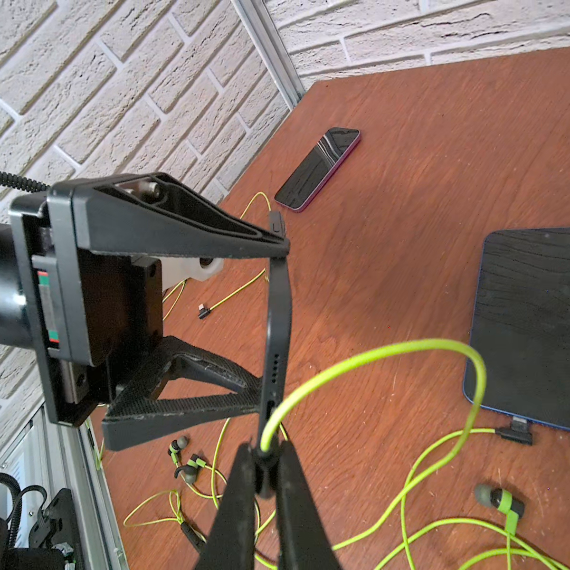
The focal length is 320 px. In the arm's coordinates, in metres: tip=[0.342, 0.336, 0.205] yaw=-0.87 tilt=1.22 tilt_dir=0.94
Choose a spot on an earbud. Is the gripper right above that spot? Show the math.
Earbud: at (497, 497)
Where the gripper would land: (270, 462)
Offset right in the picture ≈ 0.050 m
Offset up in the picture ≈ 0.006 m (measured parallel to the ground, though from here the point appears below the landing spot)
Picture right, in the arm's axes = (cos(yaw), sin(yaw)) = (cos(-0.87), sin(-0.87)) = (0.645, -0.764)
Picture up, in the arm's axes = (-sin(yaw), cos(yaw)) = (0.764, 0.645)
Move = offset right * picture right + offset up * picture up = 0.050 * (0.645, -0.764) + 0.006 * (0.764, 0.645) = (0.037, -0.034) m
New position = tip + move = (0.342, 0.336) + (0.037, -0.034) = (0.379, 0.302) m
Length of the move = sqrt(0.037^2 + (-0.034)^2) = 0.050 m
Lined up (within 0.02 m)? 0.050 >= 0.02, so no
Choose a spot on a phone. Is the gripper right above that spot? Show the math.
Phone: at (535, 307)
Where the gripper would land: (270, 462)
Offset right in the picture ≈ 0.117 m
Offset up in the picture ≈ 0.116 m
Picture right, in the arm's axes = (cos(yaw), sin(yaw)) = (cos(-0.87), sin(-0.87)) = (0.645, -0.764)
Picture up, in the arm's axes = (-sin(yaw), cos(yaw)) = (0.764, 0.645)
Move = offset right * picture right + offset up * picture up = 0.117 * (0.645, -0.764) + 0.116 * (0.764, 0.645) = (0.164, -0.015) m
New position = tip + move = (0.342, 0.336) + (0.164, -0.015) = (0.506, 0.321) m
Length of the move = sqrt(0.164^2 + (-0.015)^2) = 0.165 m
Lined up (within 0.02 m)? 0.165 >= 0.02, so no
